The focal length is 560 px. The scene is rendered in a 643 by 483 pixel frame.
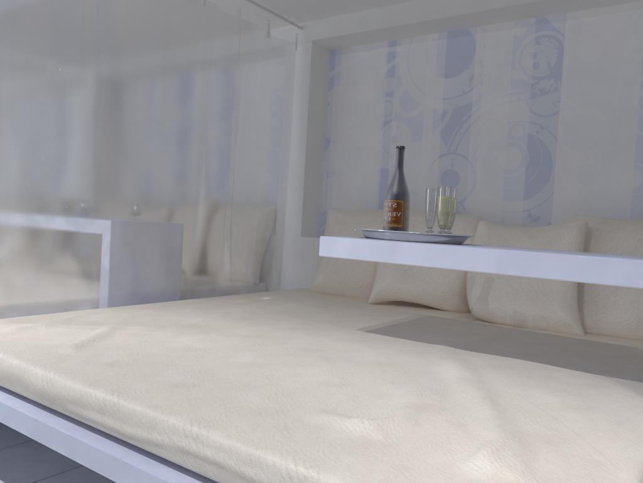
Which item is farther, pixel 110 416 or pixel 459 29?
pixel 459 29

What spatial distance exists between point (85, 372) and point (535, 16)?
2.61 m

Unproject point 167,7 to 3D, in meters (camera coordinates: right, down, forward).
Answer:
(-0.71, -1.08, 2.58)

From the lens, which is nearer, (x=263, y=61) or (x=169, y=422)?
(x=169, y=422)

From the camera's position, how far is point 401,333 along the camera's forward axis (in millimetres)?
2084

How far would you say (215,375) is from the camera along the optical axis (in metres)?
1.38

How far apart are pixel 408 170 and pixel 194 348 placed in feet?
6.31

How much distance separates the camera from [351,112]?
135 inches

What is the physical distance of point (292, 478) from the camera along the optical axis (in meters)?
0.90

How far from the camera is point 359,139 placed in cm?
339

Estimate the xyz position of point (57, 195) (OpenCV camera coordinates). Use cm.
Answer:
(-104, -18, 219)

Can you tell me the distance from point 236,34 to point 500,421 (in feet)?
8.16

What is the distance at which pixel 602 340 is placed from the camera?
2.17 meters

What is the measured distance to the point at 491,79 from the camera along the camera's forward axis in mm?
2924

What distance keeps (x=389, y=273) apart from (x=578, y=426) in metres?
1.67

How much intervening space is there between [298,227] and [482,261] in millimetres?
1988

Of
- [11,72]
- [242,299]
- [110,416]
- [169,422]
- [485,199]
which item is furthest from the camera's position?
[485,199]

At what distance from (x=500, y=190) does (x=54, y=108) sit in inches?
83.3

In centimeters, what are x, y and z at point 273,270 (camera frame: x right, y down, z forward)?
(-29, 17, 335)

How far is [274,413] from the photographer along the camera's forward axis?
3.72 feet

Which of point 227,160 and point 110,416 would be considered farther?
point 227,160

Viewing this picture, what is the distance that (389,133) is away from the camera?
3.27 meters

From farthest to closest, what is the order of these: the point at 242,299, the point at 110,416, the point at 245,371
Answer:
1. the point at 242,299
2. the point at 245,371
3. the point at 110,416
